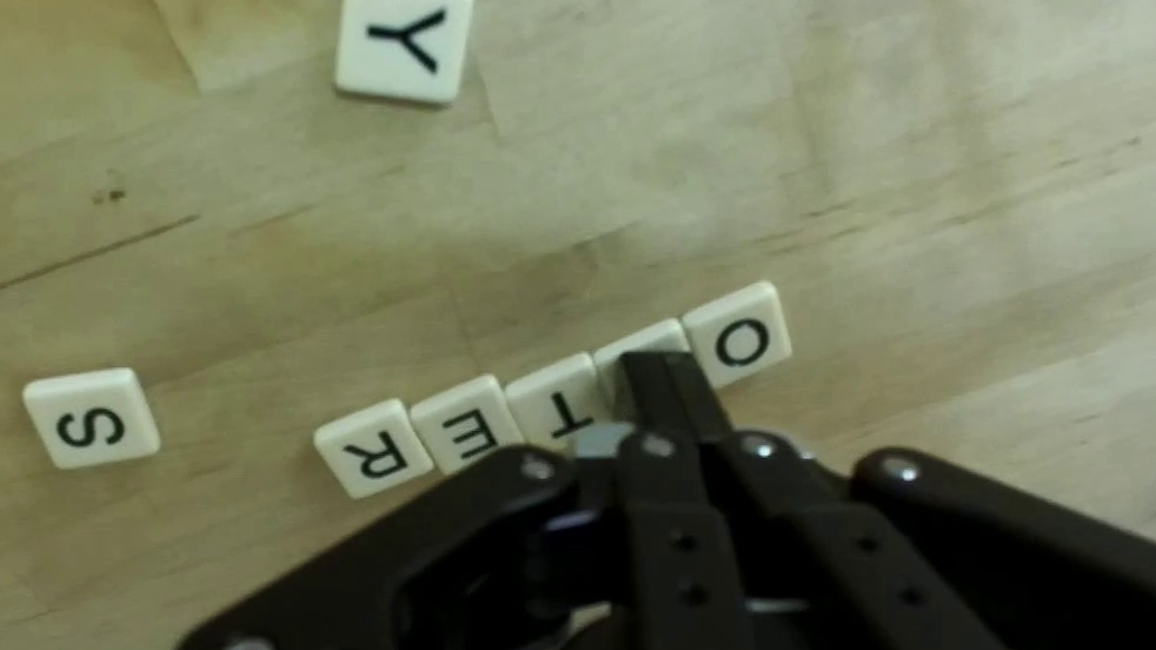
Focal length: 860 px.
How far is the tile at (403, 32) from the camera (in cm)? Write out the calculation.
Real span ≈ 1.9 cm
Opposite edges: (341, 23), (466, 42)
Span in the image = √((466 − 341)² + (42 − 23)²) = 126 px
Distance from the camera = focal length × real span ÷ span in the image = 860 × 1.9 ÷ 126 = 13.0 cm
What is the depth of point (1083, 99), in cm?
15.7
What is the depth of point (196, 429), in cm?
16.6
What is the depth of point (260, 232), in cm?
14.6
